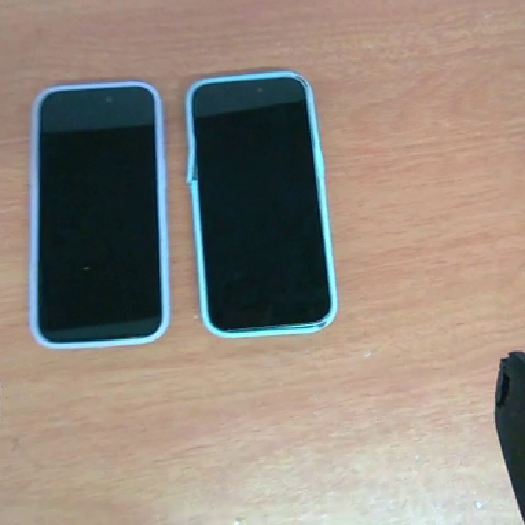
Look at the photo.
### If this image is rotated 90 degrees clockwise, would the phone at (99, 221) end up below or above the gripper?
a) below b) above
b

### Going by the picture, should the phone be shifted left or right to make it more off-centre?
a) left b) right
a

